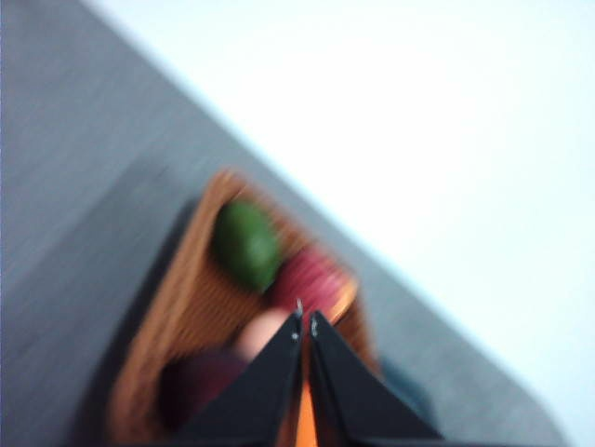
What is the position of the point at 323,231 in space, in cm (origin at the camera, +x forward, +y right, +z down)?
(67.9, 2.2, 1.4)

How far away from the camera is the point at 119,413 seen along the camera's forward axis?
0.561 ft

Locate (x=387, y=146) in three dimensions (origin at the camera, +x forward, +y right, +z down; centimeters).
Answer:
(72.8, 13.4, -13.1)

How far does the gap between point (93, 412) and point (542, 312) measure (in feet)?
3.019

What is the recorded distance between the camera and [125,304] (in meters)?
0.285

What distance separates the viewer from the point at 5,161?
0.292 metres

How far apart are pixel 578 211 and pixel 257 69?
64.0 cm

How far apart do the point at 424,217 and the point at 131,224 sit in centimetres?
57.8

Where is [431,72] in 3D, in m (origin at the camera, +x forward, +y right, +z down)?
(0.670, 0.193, -0.238)

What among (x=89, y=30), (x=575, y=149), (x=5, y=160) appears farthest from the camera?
(x=575, y=149)

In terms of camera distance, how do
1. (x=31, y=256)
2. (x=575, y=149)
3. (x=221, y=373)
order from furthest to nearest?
(x=575, y=149) > (x=31, y=256) > (x=221, y=373)

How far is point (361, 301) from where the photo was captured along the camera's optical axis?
16.78 inches

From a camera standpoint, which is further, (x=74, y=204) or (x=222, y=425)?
(x=74, y=204)

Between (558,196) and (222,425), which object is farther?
(558,196)

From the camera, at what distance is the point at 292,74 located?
26.20 inches

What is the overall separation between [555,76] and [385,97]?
0.272 metres

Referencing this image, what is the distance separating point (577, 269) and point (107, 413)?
0.905m

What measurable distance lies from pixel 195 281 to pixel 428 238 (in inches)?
22.81

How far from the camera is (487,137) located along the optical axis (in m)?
0.726

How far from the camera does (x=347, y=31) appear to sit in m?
0.637

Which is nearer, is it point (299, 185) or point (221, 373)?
point (221, 373)

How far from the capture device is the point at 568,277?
0.864 meters

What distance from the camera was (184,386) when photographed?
0.202 metres
